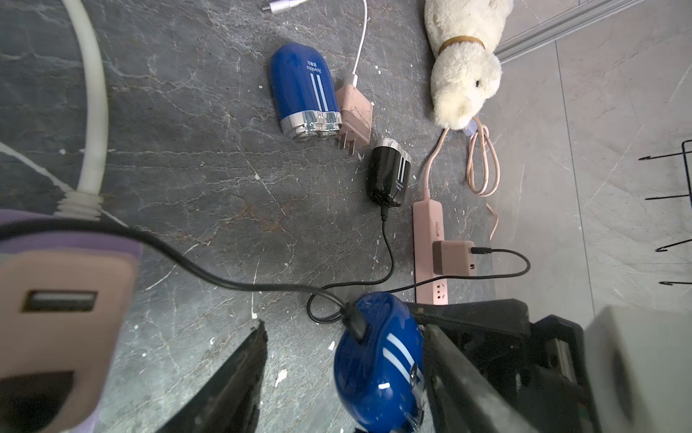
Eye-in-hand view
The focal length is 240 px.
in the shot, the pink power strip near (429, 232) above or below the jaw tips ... above
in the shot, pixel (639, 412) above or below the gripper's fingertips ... below
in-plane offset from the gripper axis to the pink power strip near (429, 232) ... 11.5 cm to the right, 8.8 cm down
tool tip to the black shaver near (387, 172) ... 19.4 cm
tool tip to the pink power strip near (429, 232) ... 25.9 cm
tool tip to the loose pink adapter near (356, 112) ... 19.6 cm
